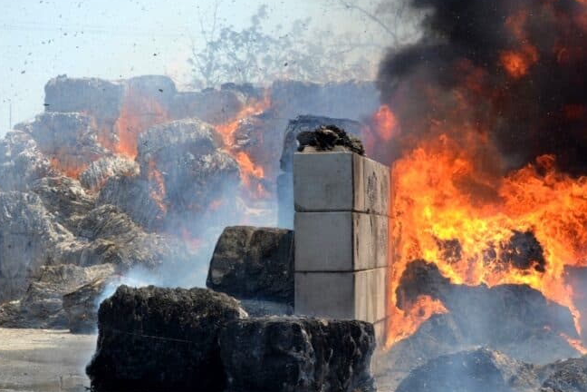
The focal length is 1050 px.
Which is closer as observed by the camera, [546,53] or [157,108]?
[546,53]

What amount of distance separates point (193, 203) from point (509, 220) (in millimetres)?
15950

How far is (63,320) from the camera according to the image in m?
21.8

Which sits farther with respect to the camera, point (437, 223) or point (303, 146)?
point (437, 223)

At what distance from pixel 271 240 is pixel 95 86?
30.0m

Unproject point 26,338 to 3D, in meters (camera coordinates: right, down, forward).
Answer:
(-4.92, 2.62, 19.58)

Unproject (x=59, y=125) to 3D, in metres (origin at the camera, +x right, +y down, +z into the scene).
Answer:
(-8.66, -2.60, 39.27)

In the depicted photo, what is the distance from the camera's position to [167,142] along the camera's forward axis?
111ft

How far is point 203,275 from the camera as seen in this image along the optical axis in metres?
26.8

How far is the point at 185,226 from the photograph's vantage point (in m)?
33.5

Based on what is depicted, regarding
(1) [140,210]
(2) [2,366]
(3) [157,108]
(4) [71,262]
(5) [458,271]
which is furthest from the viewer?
(3) [157,108]

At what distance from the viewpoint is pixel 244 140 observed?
136 ft

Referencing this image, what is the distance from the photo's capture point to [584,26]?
21265 mm

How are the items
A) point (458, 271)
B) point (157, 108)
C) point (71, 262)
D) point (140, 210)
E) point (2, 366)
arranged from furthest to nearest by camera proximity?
1. point (157, 108)
2. point (140, 210)
3. point (71, 262)
4. point (458, 271)
5. point (2, 366)

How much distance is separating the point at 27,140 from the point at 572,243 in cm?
2177

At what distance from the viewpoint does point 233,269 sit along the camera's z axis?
15203 millimetres

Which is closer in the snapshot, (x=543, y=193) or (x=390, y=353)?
(x=390, y=353)

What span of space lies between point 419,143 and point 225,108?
81.8 feet

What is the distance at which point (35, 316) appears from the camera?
22241 mm

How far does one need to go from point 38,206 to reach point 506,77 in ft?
42.5

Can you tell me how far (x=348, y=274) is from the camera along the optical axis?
1441 centimetres

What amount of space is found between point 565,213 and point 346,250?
7206mm

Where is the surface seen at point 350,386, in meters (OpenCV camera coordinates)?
(0.67, 2.23, 12.32)
